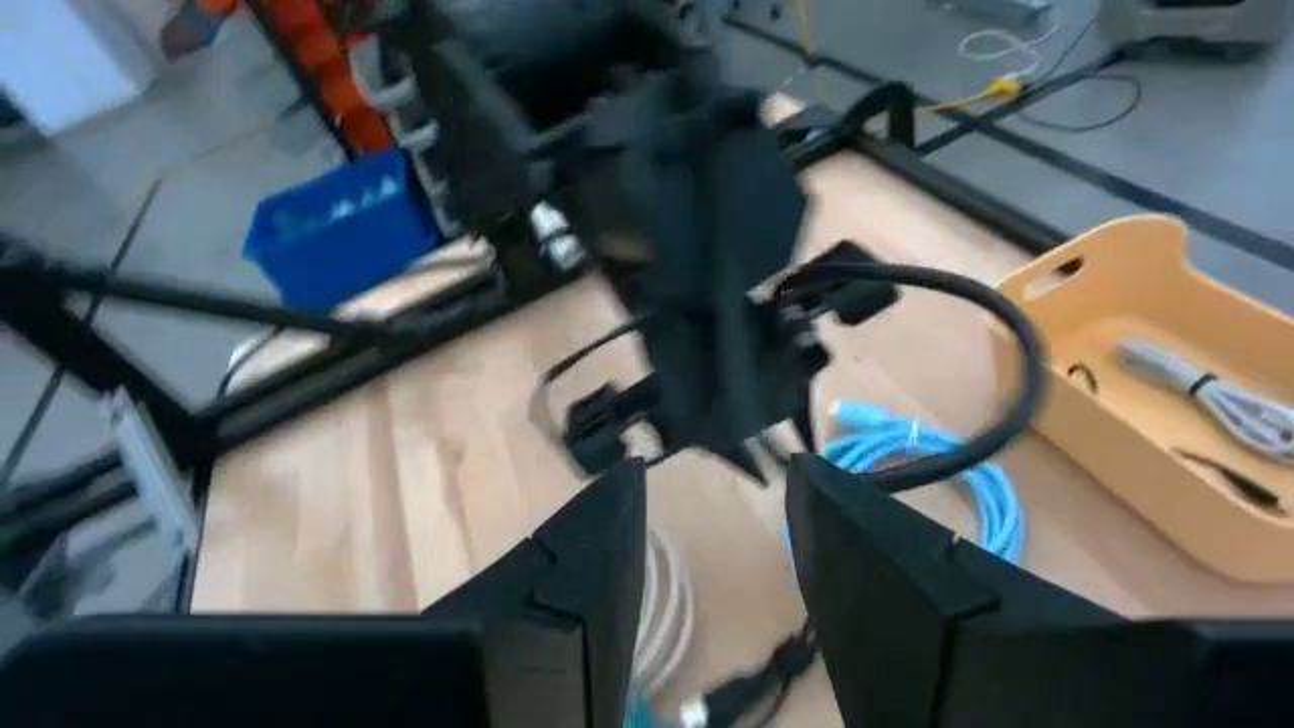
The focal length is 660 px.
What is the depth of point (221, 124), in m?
4.59
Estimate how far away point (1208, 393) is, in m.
0.38
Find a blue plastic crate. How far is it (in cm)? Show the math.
Location: (338, 233)
Edge pixels: (263, 269), (421, 197)
Size in the image = √((421 − 263)² + (269 − 197)²) = 174 px
Real size ≈ 54.1 cm
Distance from the camera = focal length × real size ÷ size in the image = 660 × 54.1 ÷ 174 = 205.2 cm
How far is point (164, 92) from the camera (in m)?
5.63
